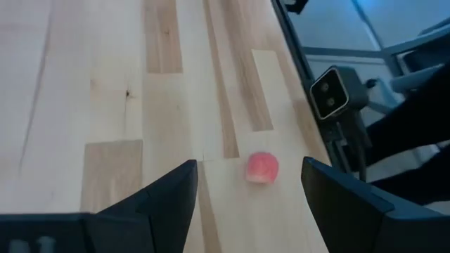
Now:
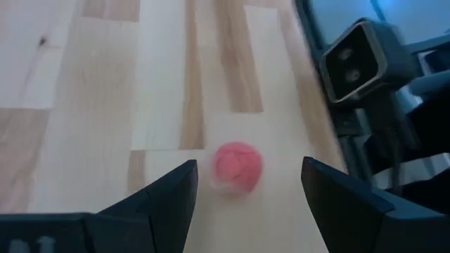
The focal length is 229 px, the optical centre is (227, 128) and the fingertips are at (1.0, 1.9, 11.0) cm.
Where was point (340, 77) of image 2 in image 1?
[323, 102]
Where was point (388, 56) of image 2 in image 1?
[351, 91]
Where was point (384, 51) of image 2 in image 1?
[348, 88]
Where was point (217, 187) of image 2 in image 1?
[250, 182]
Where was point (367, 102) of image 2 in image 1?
[341, 119]
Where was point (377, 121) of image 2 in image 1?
[348, 131]
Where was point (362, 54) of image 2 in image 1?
[335, 88]
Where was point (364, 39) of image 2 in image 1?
[336, 78]
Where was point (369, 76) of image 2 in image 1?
[341, 103]
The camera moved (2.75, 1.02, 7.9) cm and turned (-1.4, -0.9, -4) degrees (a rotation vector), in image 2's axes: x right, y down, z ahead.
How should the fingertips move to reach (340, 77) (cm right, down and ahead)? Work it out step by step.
Same point in image 1: (323, 102)
Lens distortion: small
Corrected for the turn = (323, 102) rotated by (1.4, 0.9, 4) degrees = (329, 103)
Parallax in y = 103 − 77 = 26 px
Pixels from centre = 103 − 128 = -25 px
Depth = (focal length × move down − pixels from centre × move ahead) ÷ parallax = (229 × 1.02 − (-25) × 7.9) ÷ 26 = (233.58 − (-197.5)) ÷ 26 = 431.08 ÷ 26 = 16.6 cm
Right of the camera = (x − centre x) × depth ÷ focal length = (340 − 227) × 16.6 ÷ 229 = 8.2 cm
Down from the camera = (y − centre y) × depth ÷ focal length = (77 − 128) × 16.6 ÷ 229 = -3.7 cm
From the fingertips = (right, down, depth) − fingertips = (8.2, -3.7, 16.6) − (1.0, 1.9, 11.0) = (7.2, -5.6, 5.6) cm
Between the fingers? no
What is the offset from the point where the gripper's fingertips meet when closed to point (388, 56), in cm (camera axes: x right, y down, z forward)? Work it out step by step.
Same point in image 1: (351, 91)
Lens distortion: small
Corrected for the turn = (351, 91) rotated by (1.4, 0.9, 4) degrees = (359, 94)
Parallax in y = 94 − 56 = 38 px
Pixels from centre = 94 − 128 = -34 px
Depth = (focal length × move down − pixels from centre × move ahead) ÷ parallax = (229 × 1.02 − (-34) × 7.9) ÷ 38 = (233.58 − (-268.6)) ÷ 38 = 502.18 ÷ 38 = 13.2 cm
Right of the camera = (x − centre x) × depth ÷ focal length = (388 − 227) × 13.2 ÷ 229 = 9.3 cm
Down from the camera = (y − centre y) × depth ÷ focal length = (56 − 128) × 13.2 ÷ 229 = -4.2 cm
From the fingertips = (right, down, depth) − fingertips = (9.3, -4.2, 13.2) − (1.0, 1.9, 11.0) = (8.3, -6.1, 2.2) cm
Between the fingers? no
